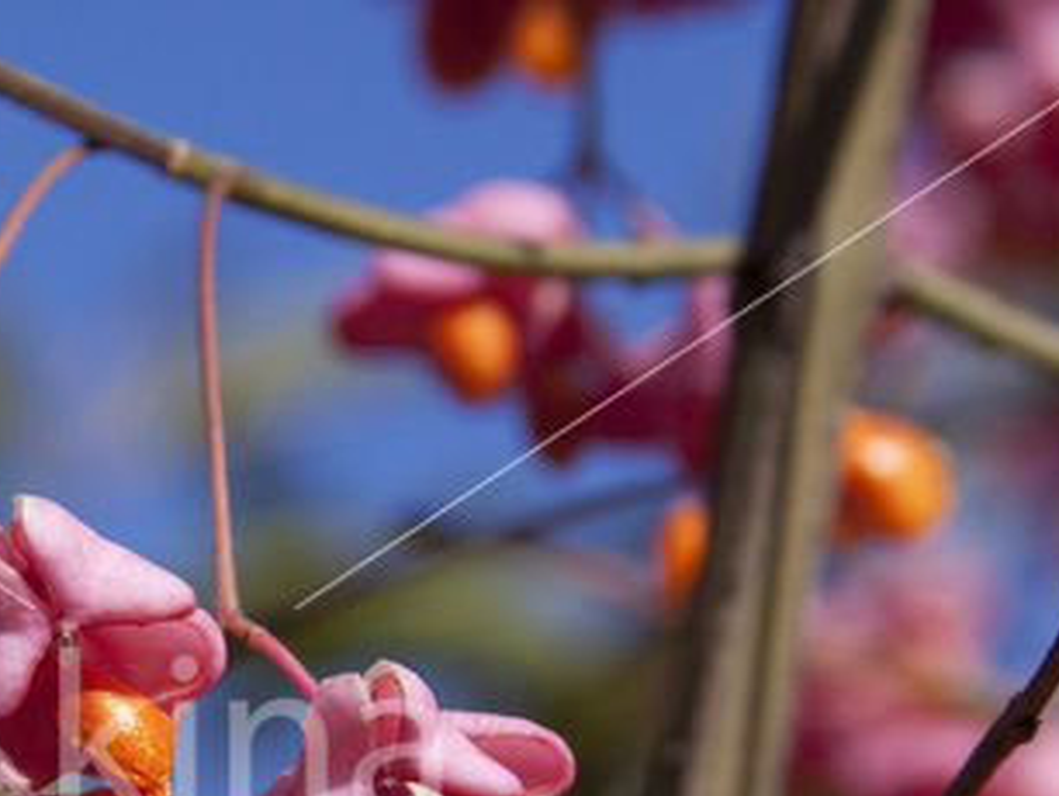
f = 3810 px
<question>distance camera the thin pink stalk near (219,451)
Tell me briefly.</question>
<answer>Roughly 16.4 cm from the viewpoint.</answer>
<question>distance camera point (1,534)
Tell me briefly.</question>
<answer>Roughly 16.0 cm from the viewpoint.</answer>
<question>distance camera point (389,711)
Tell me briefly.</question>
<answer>Roughly 15.9 cm from the viewpoint.</answer>
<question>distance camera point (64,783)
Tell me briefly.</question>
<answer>Roughly 16.2 cm from the viewpoint.</answer>
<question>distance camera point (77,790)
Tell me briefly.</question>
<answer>Roughly 16.3 cm from the viewpoint.</answer>
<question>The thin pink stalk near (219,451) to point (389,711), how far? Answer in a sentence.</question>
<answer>They're about 1.4 cm apart.</answer>
